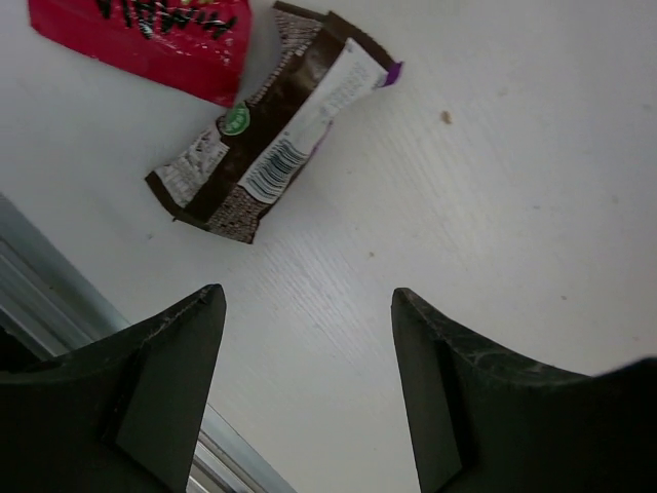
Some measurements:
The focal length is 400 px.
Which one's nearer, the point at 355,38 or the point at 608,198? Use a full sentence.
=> Between the point at 355,38 and the point at 608,198, the one that comes first in depth is the point at 355,38.
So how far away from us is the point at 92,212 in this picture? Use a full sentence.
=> Seen from the camera, the point at 92,212 lies at a depth of 210 mm.
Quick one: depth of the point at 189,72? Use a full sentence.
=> Seen from the camera, the point at 189,72 lies at a depth of 181 mm.
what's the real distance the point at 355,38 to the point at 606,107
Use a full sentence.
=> distance from the point at 355,38 to the point at 606,107 is roughly 132 mm
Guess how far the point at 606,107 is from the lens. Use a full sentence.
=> The estimated depth of the point at 606,107 from the camera is 199 mm.
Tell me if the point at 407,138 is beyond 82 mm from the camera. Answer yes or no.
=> Yes
